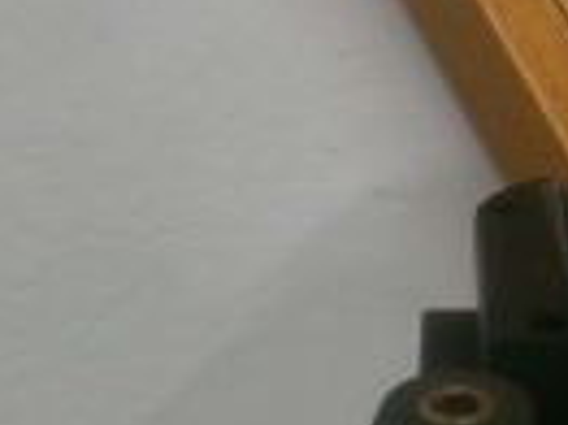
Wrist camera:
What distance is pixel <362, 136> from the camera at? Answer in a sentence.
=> In this image, the depth of pixel <362, 136> is roughly 14.7cm.
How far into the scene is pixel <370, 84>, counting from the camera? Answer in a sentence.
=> Pixel <370, 84> is at a depth of 15.1cm.
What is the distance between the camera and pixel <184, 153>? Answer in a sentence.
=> The depth of pixel <184, 153> is 14.6cm.
